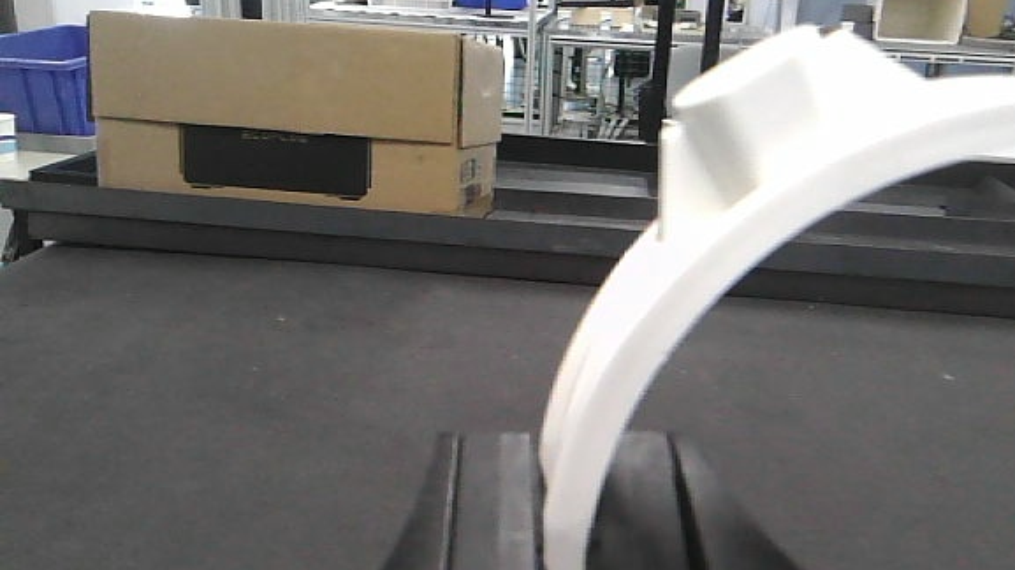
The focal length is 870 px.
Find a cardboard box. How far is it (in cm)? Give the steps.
Position in the image: (294, 92)
Opposite edges: (93, 95), (499, 126)
Apparent size = √((499 - 93)² + (126 - 95)²) = 407 px
Physical size ≈ 49.0 cm
Distance from the camera = focal length · physical size / apparent size = 870 · 49.0 / 407 = 104.7 cm
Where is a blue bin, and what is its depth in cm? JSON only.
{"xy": [57, 101], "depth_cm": 165.4}
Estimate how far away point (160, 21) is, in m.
1.02
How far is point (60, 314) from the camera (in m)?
0.92
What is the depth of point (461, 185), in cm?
107.8
